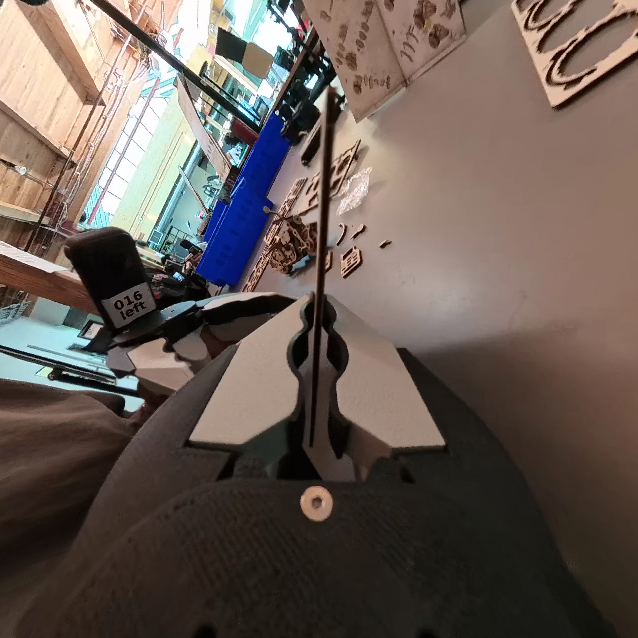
In this image, the depth of the partly built wooden model seen at column 290, row 241 is roughly 37.9 centimeters.
The depth of the paper sheet seen at column 379, row 45 is 33.3 centimeters.
The spot at column 469, row 293 has a depth from the camera of 15.9 centimeters.
Between the spot at column 284, row 401 and the spot at column 129, row 80, the one that lies farther from the camera is the spot at column 129, row 80.
The distance between the lens and the spot at column 81, row 41 is 378.7 centimeters.
The estimated distance from the spot at column 121, row 102 to the paper sheet seen at column 379, row 45 is 695.3 centimeters.
The depth of the spot at column 121, row 102 is 493.8 centimeters.
